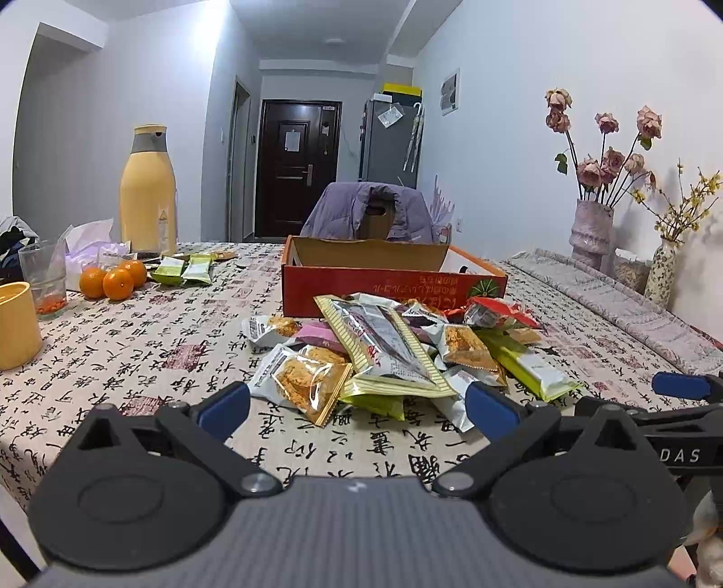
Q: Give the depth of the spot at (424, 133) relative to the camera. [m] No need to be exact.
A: 2.9
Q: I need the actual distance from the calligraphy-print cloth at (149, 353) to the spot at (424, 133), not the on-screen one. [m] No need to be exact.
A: 3.2
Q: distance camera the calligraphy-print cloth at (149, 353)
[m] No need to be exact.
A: 0.3
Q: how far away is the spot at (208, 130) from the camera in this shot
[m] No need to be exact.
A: 2.5
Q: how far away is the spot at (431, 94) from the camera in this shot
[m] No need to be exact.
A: 2.7
